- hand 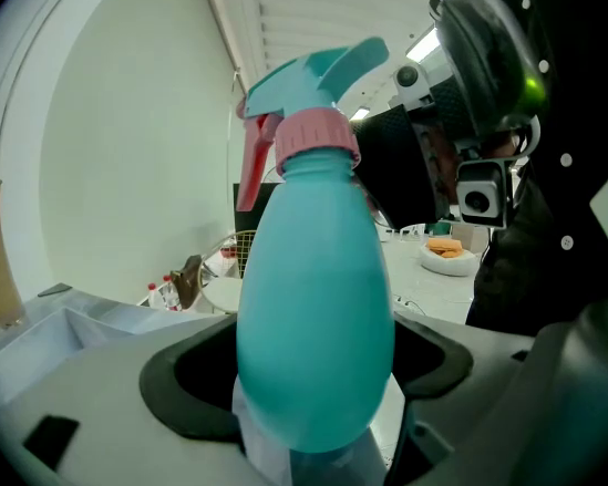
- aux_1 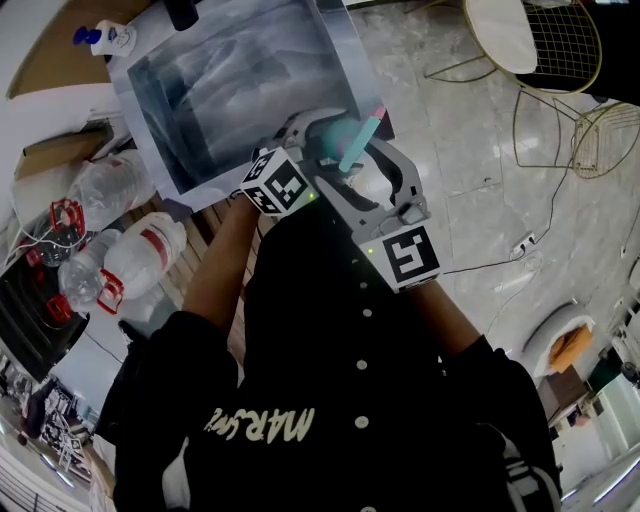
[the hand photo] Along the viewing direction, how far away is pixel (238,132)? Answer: 198 cm.
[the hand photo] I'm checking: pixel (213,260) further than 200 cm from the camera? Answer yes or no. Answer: No.
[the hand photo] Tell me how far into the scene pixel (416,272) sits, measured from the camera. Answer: 222 cm.
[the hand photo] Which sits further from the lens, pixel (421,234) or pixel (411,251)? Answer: Pixel (421,234).
